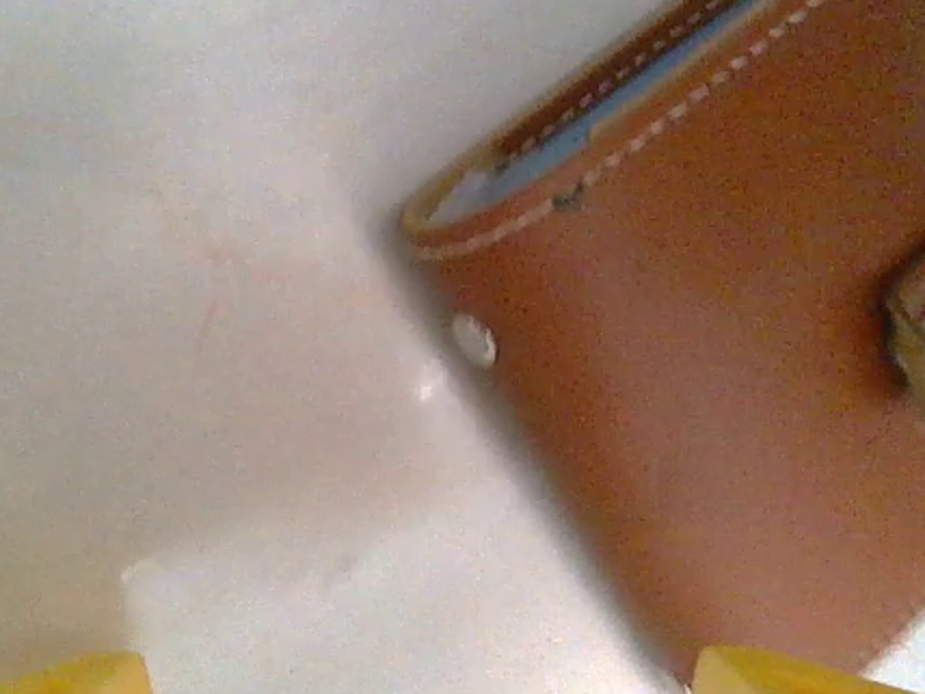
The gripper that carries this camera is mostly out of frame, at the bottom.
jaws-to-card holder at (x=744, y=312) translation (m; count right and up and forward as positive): +0.04, +0.03, +0.03
